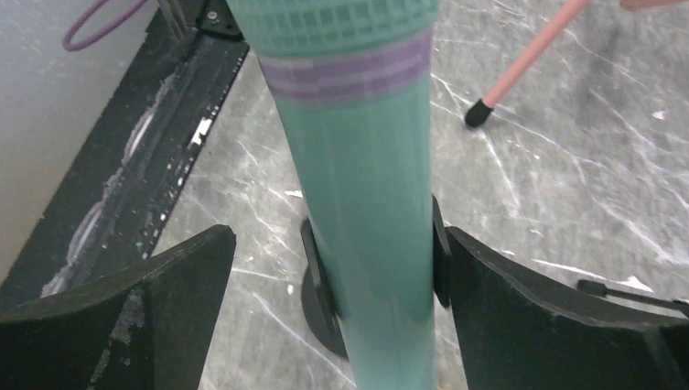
Based on this photo, what's the distance between the spot at (102, 82) and the spot at (72, 84)? Give it in m.
Close to 0.033 metres.
Estimate the depth separation of the spot at (91, 71) relative to the spot at (408, 97). Give it in m.
Around 0.360 metres deeper.
How far into the scene is the spot at (72, 84), counting from the camera? Give it in m.
Depth: 0.434 metres.
Say the depth of the spot at (182, 152). Give it in m.
It's 0.401 metres away.
Give me the range from the camera to the spot at (102, 82). Give it in m.
The depth is 0.432 metres.
The spot at (294, 37) or the spot at (602, 230), farther from camera?
The spot at (602, 230) is farther.
I need the actual distance from the spot at (182, 152) to the spot at (91, 71), not the on-screen one. Give it in m.
Close to 0.155 metres.
Judging from the image, how far is the spot at (602, 230) from the spot at (294, 37)? Give it in m.
Just about 0.377 metres.
